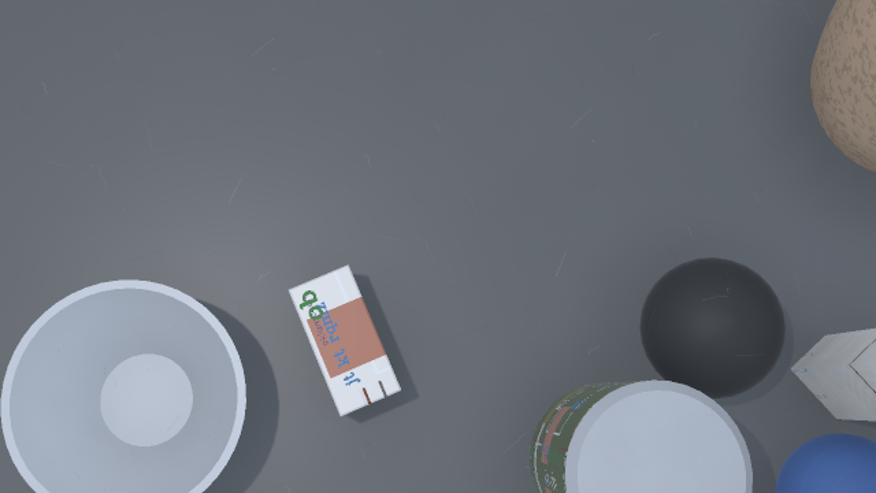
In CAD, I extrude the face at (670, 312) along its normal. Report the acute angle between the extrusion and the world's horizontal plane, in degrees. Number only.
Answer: 38
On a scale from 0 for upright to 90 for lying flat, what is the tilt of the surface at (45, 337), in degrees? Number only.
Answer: 31
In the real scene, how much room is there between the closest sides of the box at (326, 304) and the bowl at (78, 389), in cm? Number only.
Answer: 3
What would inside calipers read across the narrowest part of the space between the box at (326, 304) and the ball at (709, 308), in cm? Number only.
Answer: 12
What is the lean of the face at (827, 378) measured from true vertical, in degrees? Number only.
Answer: 0
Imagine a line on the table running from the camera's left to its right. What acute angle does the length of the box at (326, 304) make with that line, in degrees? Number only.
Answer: 67
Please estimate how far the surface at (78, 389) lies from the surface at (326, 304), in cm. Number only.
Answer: 12
